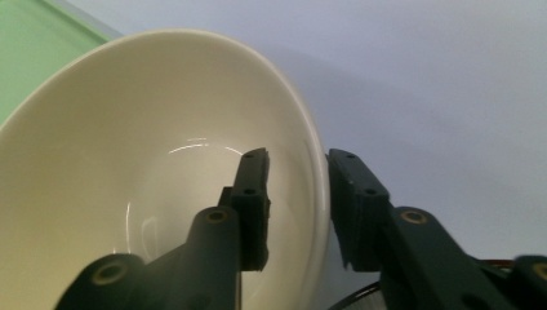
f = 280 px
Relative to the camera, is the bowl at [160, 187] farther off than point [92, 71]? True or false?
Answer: True
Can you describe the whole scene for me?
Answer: A shiny off-white bowl fills the left side of the view, with one dark gripper finger inside it and another outside its rim. The surface around it is a pale bluish white, and a light green area shows in the top left corner. A thin dark cable is visible near the bottom.
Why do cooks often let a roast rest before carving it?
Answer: Resting helps the meat hold on to its juices when it is cut.
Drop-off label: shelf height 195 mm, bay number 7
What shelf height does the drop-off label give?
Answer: 195 mm
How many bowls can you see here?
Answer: There is one bowl.
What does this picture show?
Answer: A black gripper is closing around the rim of a glossy cream-coloured bowl on a pale surface.
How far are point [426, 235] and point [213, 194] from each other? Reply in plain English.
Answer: The segment joining point [426, 235] and point [213, 194] has a length of 94 mm.
